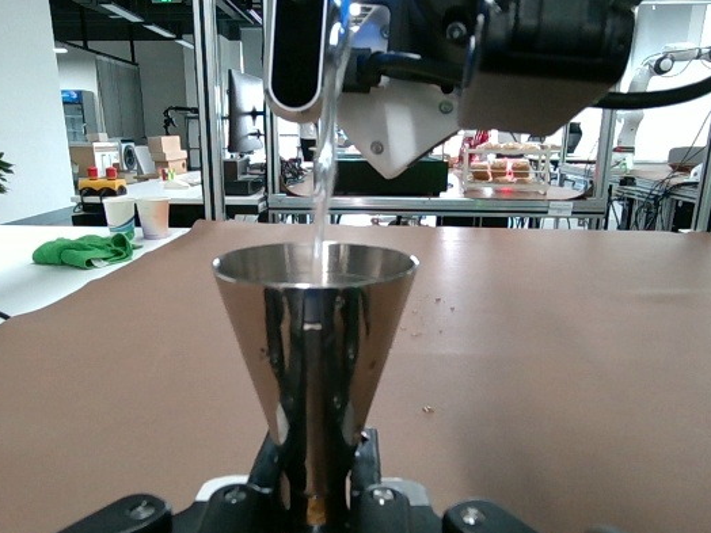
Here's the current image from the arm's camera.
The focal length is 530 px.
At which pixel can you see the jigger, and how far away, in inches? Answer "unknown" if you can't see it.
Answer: (318, 332), 4.3 inches
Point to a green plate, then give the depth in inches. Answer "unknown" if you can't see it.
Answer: unknown
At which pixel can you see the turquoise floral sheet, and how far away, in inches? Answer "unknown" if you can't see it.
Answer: unknown
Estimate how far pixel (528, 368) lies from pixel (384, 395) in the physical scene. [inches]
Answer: About 6.1 inches
